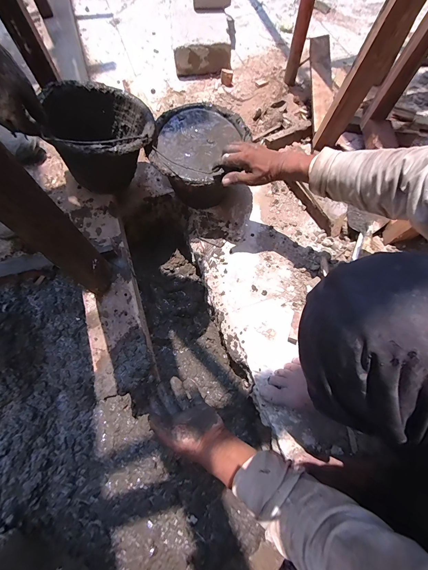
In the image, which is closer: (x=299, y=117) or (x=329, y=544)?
(x=329, y=544)

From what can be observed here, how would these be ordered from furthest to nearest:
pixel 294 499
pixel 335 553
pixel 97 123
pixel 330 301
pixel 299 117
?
pixel 299 117
pixel 97 123
pixel 294 499
pixel 335 553
pixel 330 301

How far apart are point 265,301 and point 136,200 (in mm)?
460

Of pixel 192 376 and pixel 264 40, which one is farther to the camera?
pixel 264 40

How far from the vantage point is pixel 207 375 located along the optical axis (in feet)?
2.320

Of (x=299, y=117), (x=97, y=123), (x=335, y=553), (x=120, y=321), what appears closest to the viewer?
(x=335, y=553)

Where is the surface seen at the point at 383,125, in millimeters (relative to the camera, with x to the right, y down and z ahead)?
(451, -424, 707)

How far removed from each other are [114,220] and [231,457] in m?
0.577

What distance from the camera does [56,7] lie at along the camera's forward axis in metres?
1.028

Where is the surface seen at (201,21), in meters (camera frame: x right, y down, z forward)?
(-0.042, -0.900, 0.906)

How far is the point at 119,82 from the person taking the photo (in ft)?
3.073

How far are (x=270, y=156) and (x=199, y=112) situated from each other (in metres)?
0.287

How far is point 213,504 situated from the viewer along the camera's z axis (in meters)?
0.628

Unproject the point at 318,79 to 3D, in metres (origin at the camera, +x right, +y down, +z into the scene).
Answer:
(0.307, -0.601, 0.777)

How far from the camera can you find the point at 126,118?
2.262ft

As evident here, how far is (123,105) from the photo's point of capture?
0.676 metres

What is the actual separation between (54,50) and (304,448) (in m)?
1.439

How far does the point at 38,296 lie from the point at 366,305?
2.850 ft

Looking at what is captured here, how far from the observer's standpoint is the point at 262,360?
0.601 metres

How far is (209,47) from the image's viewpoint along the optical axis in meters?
0.888

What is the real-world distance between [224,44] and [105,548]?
1.456 meters

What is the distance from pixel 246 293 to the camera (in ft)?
2.164
